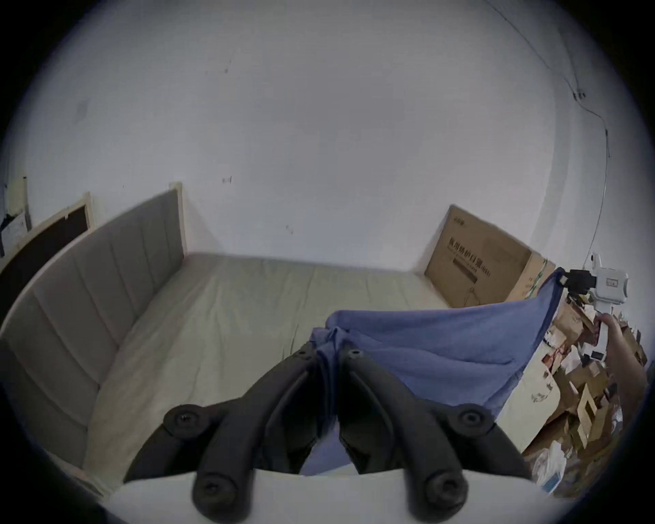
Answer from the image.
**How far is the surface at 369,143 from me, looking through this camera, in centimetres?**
Close to 79.3 cm.

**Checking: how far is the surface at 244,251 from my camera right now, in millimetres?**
Close to 990 mm.

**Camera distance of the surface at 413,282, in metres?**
1.083 m.

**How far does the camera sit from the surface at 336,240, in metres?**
The camera is 1.029 m from the surface at 336,240.

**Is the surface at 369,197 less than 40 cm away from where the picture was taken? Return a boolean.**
False

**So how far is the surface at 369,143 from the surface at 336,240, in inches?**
approx 20.8 in

